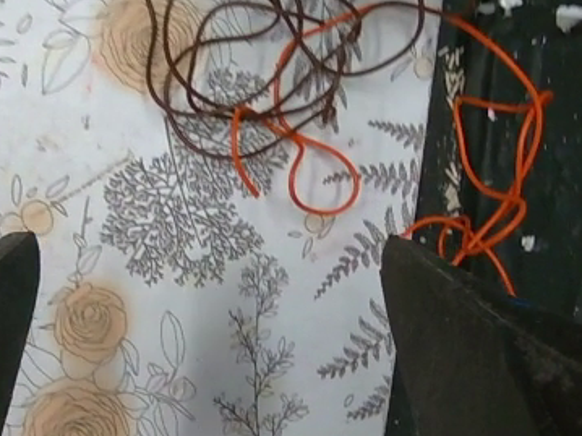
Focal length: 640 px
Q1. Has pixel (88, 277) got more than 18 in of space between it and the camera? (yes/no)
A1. no

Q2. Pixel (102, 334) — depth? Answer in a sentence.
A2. It's roughly 9.0 in from the lens.

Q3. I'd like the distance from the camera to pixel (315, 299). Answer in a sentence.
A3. That's 9.6 in.

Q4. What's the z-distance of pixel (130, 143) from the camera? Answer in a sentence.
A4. It's roughly 9.0 in from the lens.

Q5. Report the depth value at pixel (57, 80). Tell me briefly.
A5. 8.7 in from the camera.

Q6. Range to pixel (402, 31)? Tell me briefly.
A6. About 9.7 in from the camera.

